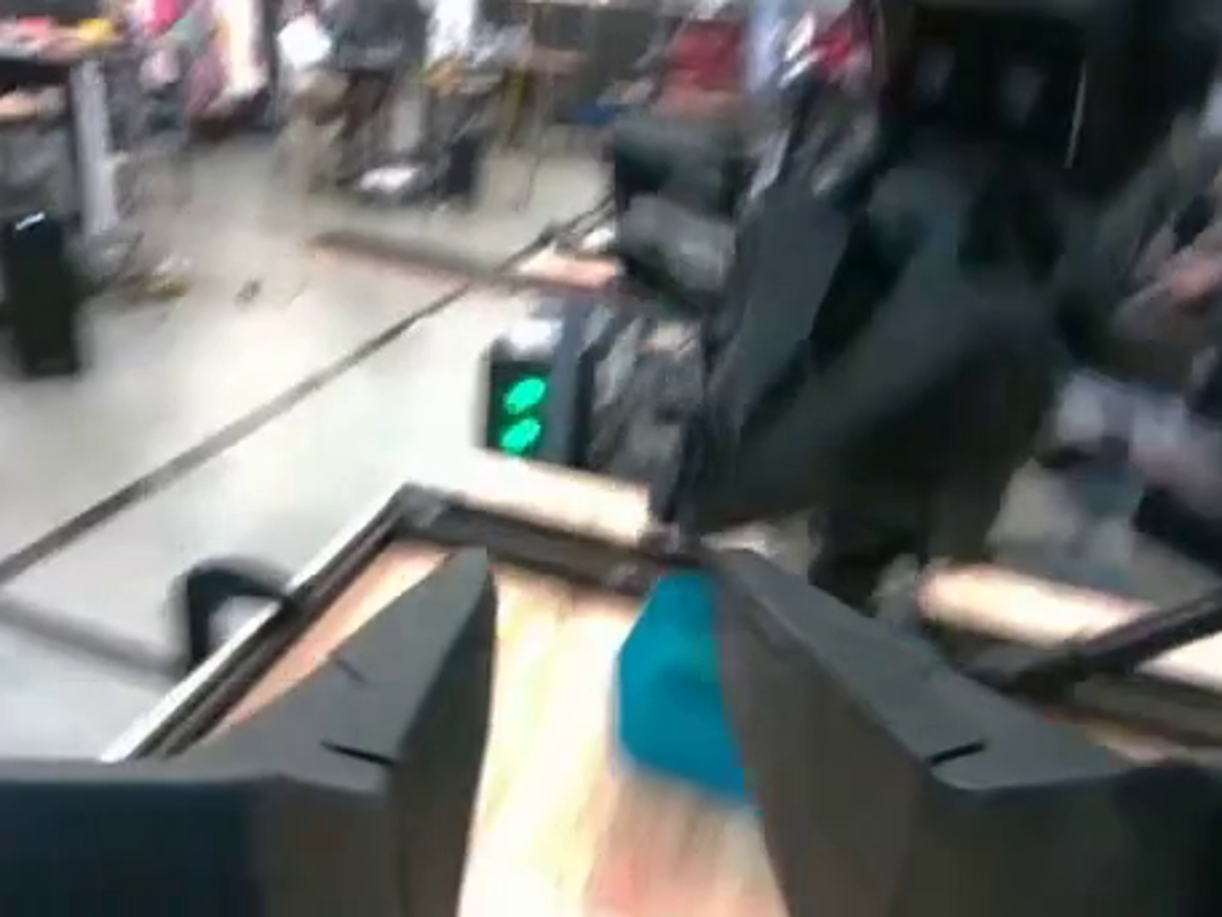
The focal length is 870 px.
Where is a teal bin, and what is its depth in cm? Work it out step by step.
Position in the image: (675, 733)
Opposite edges: (653, 588), (686, 780)
Apparent span = sqrt((686 - 653)^2 + (780 - 588)^2) = 195 px
True span ≈ 12.4 cm
Distance = focal length * true span / apparent span = 870 * 12.4 / 195 = 55.3 cm
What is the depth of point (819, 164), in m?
0.205
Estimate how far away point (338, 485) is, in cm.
254.8
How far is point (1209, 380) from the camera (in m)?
0.162
